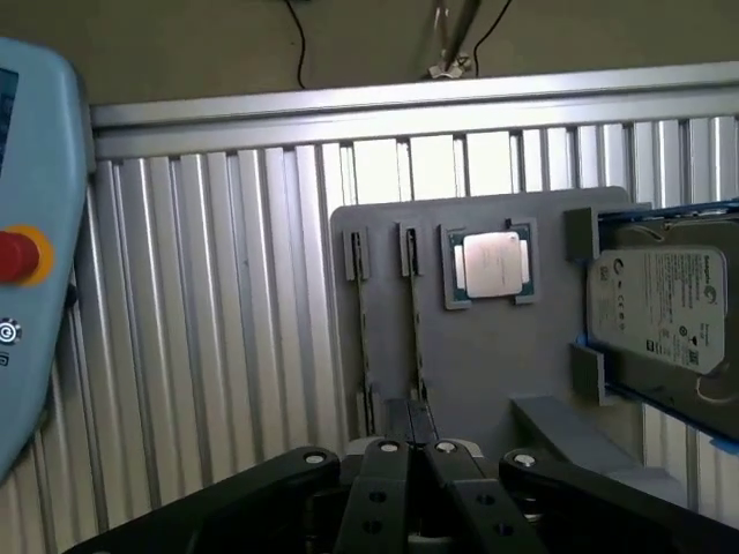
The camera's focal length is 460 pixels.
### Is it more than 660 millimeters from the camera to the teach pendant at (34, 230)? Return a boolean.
false

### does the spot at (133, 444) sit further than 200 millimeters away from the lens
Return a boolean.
true

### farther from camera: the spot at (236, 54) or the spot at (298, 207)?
the spot at (236, 54)

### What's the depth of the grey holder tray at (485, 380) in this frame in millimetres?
roughly 320 millimeters

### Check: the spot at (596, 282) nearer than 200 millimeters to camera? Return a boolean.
false

